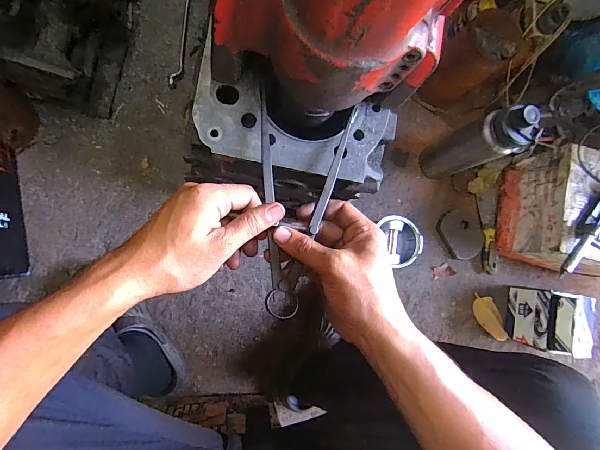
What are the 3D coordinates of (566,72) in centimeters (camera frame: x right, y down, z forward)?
(56.6, -32.5, 74.2)

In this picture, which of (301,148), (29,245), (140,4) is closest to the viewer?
(301,148)

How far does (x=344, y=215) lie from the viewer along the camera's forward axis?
32.1cm

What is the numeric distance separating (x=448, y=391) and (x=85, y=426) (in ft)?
1.054

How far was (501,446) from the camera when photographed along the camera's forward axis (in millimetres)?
273

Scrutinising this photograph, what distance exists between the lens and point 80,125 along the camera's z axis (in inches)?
25.61

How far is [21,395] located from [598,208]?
866 millimetres

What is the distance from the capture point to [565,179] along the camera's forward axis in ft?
2.181

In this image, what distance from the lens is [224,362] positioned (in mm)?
686

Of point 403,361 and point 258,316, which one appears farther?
point 258,316

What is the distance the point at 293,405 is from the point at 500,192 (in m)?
0.657

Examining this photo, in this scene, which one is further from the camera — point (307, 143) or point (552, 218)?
point (552, 218)

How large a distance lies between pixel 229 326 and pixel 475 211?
1.968 feet

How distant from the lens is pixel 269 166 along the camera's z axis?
32.2 cm

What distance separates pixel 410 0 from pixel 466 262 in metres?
0.725

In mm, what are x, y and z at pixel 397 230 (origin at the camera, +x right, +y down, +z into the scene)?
(194, 11, 694)

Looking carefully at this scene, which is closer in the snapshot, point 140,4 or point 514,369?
point 514,369

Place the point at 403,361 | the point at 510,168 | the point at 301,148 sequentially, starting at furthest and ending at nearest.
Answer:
1. the point at 510,168
2. the point at 301,148
3. the point at 403,361

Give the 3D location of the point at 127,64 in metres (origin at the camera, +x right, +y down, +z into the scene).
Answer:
(-0.335, -0.312, 0.681)

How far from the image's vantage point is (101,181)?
666mm

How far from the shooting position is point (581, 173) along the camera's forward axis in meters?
0.662

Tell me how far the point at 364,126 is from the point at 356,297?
183 mm

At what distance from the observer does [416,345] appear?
0.275 m
